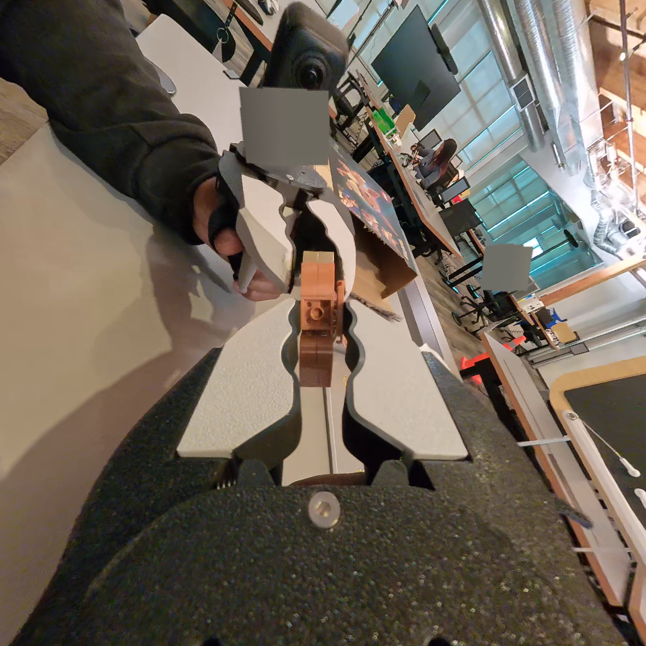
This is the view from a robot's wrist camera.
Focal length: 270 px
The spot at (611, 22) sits 329 cm from the camera.
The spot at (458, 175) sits 359 cm from the camera.
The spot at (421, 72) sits 410 cm from the camera.
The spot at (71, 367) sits 17 cm from the camera.
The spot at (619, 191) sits 454 cm from the camera.
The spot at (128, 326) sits 20 cm from the camera.
